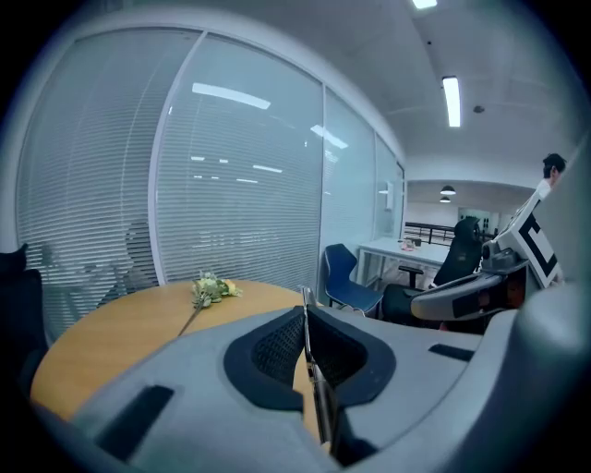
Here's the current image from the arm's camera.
Query: From where the camera is, is the point at x=186, y=196 the more distant one compared to the point at x=358, y=141?
Result: no
Query: From where the camera is, is the point at x=365, y=218 the more distant one compared to the point at x=412, y=167?
Result: no
Query: From where the camera is, is the point at x=255, y=321 the more distant one compared to the point at x=371, y=261?
Result: no
Query: Between the point at x=358, y=141 and the point at x=186, y=196, how far is it? Reply in plain English.
Result: Close to 1.73 metres.
Query: Tell me how far it is between the point at x=365, y=218 and the point at x=412, y=167. Reply in plain English.
Result: It comes to 2.73 metres.
Query: Can you measure the point at x=255, y=321 to the point at x=371, y=261? Reply in plain English.
Result: That's roughly 2.11 metres.
